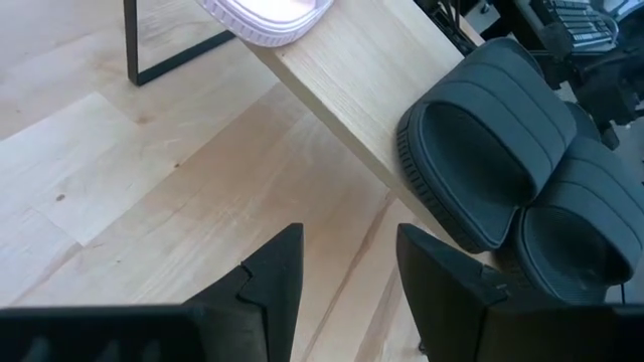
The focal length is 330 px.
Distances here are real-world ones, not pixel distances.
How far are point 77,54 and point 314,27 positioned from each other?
21.5 centimetres

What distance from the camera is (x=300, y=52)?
211 mm

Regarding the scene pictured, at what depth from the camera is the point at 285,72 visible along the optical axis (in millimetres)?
204

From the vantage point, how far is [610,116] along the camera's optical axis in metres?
0.383

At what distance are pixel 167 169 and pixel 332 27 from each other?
18.0 cm

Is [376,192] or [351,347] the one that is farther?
[376,192]

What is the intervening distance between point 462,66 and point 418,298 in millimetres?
195

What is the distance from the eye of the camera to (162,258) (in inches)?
9.92

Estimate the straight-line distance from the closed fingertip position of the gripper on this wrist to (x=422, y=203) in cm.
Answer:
10.7

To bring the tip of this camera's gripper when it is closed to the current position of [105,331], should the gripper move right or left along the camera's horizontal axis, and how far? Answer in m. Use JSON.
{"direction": "left", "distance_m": 0.034}

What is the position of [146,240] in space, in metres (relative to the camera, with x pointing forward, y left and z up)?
(0.252, 0.139, -0.044)

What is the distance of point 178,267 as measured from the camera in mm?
255

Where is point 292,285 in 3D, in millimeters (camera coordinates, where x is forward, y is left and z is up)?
(83, 8, -26)

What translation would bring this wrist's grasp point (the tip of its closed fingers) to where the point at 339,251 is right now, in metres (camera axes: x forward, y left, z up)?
(0.223, -0.005, -0.050)

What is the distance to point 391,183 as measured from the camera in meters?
0.213

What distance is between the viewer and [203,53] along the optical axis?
347 millimetres

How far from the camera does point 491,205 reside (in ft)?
0.634

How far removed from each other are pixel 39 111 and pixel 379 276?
33.3 centimetres

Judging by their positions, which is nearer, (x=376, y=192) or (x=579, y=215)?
(x=579, y=215)

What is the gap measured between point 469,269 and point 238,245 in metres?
0.241

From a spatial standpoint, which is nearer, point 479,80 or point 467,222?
point 467,222

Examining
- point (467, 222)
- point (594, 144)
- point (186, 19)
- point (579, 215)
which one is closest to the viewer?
point (467, 222)

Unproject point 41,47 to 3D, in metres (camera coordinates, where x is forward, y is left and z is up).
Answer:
(0.269, 0.236, 0.114)

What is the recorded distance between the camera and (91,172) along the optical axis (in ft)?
0.823

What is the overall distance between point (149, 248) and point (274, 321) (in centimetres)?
22.4

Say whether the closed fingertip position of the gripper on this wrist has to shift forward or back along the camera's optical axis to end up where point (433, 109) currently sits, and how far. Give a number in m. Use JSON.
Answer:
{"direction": "forward", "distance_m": 0.096}

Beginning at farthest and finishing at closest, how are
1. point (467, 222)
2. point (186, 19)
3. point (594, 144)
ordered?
point (186, 19)
point (594, 144)
point (467, 222)
